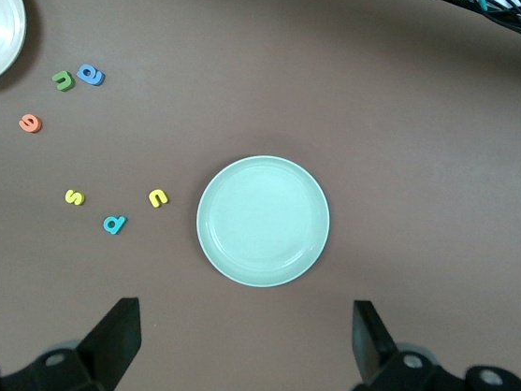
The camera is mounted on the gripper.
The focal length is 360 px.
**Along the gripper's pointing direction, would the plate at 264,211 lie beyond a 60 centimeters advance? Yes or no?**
No

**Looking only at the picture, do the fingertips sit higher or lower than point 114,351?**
Higher

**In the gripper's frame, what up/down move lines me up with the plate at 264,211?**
Down 4.1 centimeters

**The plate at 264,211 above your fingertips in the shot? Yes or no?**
Yes

